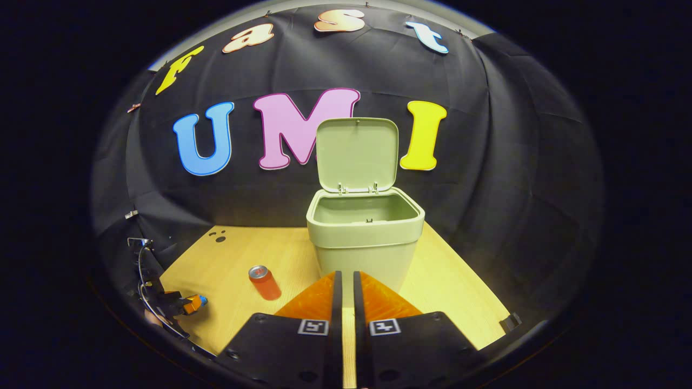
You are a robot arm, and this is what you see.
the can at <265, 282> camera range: 34 cm
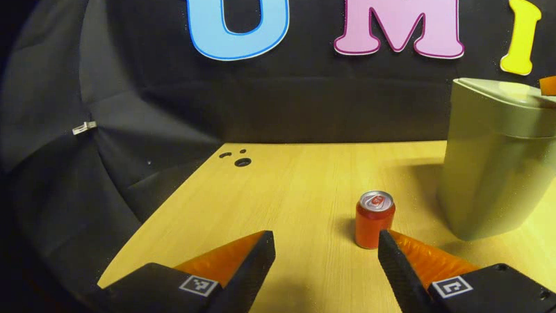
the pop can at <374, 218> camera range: 28 cm
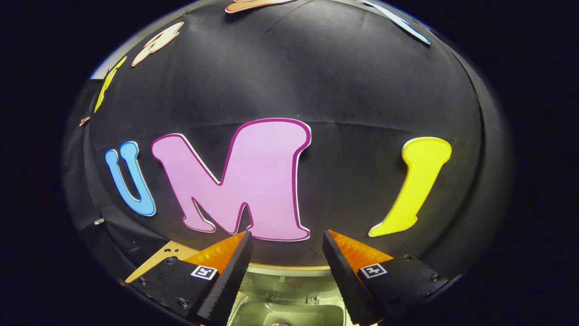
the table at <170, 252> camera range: 50 cm
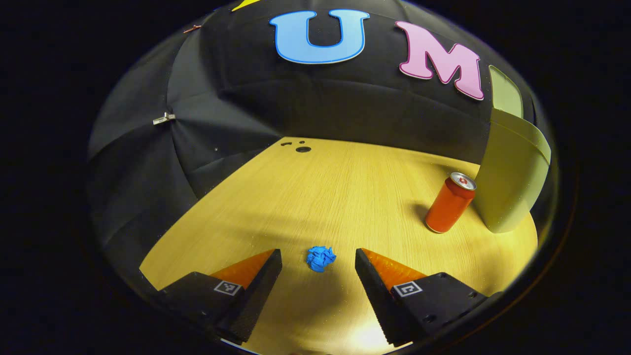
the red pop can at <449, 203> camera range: 18 cm
